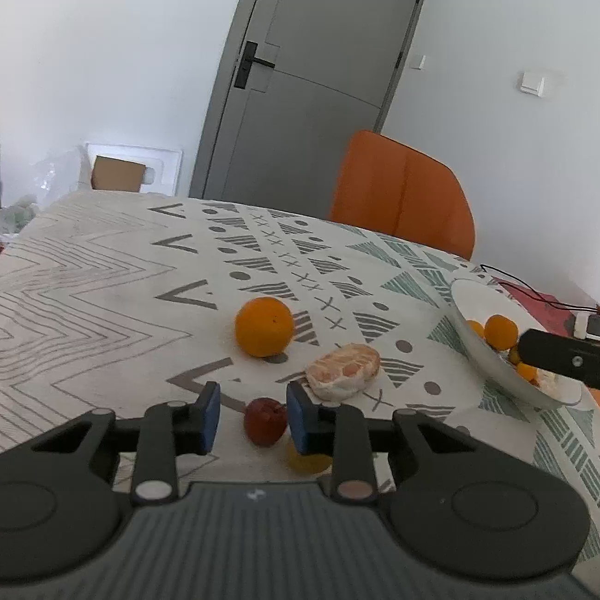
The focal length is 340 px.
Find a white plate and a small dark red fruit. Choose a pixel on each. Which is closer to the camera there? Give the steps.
White plate: at (475, 301), depth ≈ 35.7 cm
Small dark red fruit: at (264, 417), depth ≈ 16.6 cm
Depths: 16.6 < 35.7
Closer: small dark red fruit
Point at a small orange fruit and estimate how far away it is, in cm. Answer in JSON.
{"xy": [501, 332], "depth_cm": 30.5}
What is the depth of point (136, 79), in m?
1.199
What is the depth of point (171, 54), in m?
1.162
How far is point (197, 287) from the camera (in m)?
0.266
